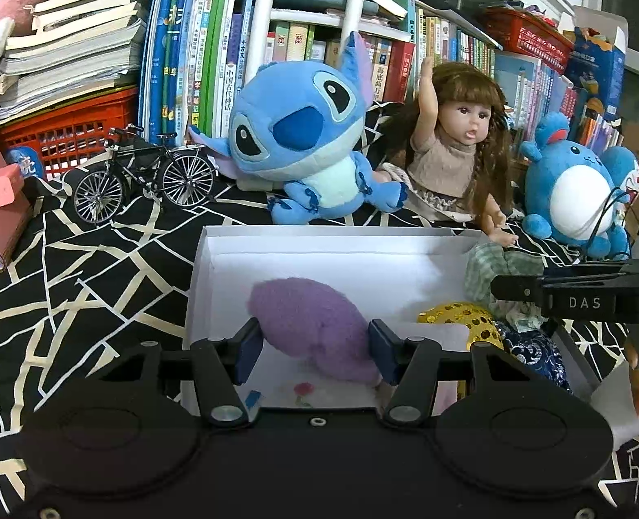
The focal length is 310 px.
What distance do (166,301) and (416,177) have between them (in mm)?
340

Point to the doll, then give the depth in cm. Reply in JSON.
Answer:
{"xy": [453, 146], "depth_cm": 35.2}

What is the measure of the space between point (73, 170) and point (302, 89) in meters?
0.284

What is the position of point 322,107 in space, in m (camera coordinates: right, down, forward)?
(0.003, -0.139, 0.256)

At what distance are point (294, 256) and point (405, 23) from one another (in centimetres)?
38.9

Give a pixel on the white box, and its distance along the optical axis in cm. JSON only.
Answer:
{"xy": [319, 240], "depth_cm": 27.4}

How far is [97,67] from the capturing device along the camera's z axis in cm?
21.3

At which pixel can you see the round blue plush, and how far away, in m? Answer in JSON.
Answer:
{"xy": [572, 190], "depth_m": 0.362}

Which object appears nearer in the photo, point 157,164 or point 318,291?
point 318,291

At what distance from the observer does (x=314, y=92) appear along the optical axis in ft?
0.823

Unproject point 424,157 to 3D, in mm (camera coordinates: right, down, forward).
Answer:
(139, -135, 371)

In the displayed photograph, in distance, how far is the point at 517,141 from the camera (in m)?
0.478

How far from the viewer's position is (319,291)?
15.2 centimetres

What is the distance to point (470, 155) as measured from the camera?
357 mm

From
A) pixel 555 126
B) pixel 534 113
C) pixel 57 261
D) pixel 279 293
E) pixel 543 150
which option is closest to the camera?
pixel 279 293

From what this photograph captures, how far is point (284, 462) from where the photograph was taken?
45 millimetres

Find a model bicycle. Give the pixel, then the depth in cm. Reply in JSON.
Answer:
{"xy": [144, 174], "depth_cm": 30.5}

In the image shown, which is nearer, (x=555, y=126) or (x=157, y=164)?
(x=157, y=164)

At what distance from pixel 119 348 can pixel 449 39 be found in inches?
24.28

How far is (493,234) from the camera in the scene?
381 millimetres

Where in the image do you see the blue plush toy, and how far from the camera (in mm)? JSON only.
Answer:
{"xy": [303, 134], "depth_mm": 264}

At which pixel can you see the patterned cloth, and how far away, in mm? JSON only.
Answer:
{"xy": [94, 272], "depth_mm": 224}

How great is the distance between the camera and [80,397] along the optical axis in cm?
5.0
